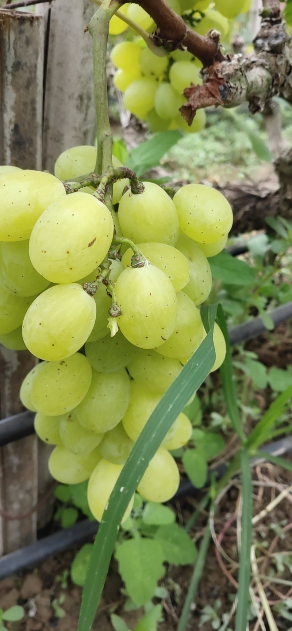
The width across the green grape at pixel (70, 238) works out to 2 centimeters.
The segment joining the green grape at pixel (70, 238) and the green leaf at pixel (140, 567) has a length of 23 centimeters.
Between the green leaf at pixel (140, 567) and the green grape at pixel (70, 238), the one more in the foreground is the green grape.
